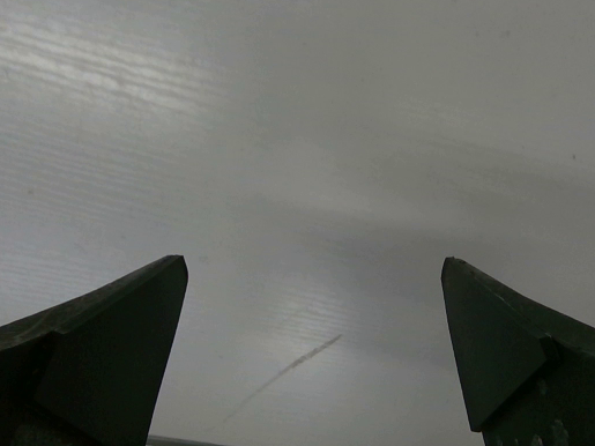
How far from the surface at x=259, y=73 is the surface at x=98, y=165?
Answer: 101 mm.
distance from camera to the surface at x=540, y=324?
Answer: 86 mm.
Which one is more distant from the lens: the surface at x=325, y=37 or the surface at x=88, y=413?
Answer: The surface at x=325, y=37.
How much distance lies between the surface at x=577, y=310 and the surface at x=88, y=413, point to point?
Answer: 297 mm.
depth of the surface at x=24, y=30
Answer: 236 mm.
